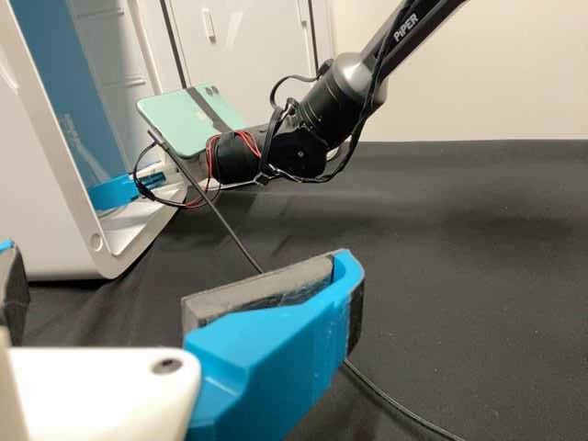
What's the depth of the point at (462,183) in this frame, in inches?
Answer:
The camera is 20.8 in from the point at (462,183).
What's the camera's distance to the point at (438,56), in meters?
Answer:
The point at (438,56) sits about 1.602 m away.
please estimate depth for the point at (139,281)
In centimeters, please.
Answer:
Maybe 43.1 cm.
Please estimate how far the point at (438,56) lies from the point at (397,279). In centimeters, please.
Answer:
The distance is about 148.7 cm.
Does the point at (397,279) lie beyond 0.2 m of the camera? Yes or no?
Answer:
yes
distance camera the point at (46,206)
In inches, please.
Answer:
Looks like 15.0 in.
